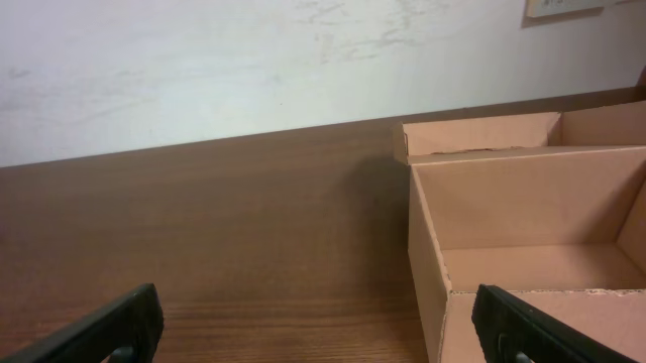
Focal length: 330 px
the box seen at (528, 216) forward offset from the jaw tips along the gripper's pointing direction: 7.3 inches
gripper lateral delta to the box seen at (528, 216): Right by 7.4 inches
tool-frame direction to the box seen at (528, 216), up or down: Down
